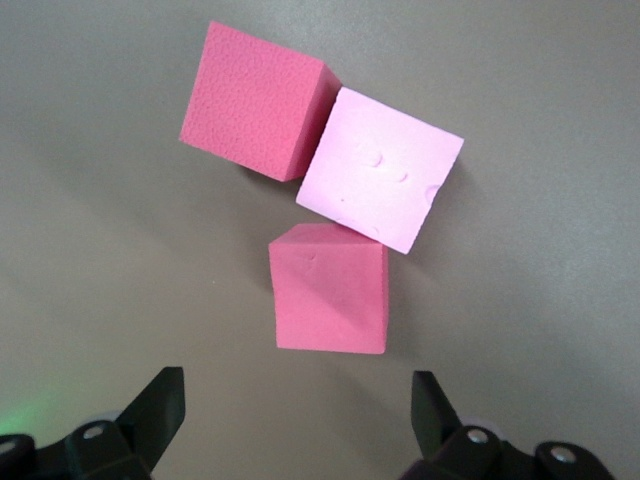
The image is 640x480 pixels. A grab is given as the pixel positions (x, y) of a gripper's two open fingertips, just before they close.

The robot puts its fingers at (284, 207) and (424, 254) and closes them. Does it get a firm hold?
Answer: Yes

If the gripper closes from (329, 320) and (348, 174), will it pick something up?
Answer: No

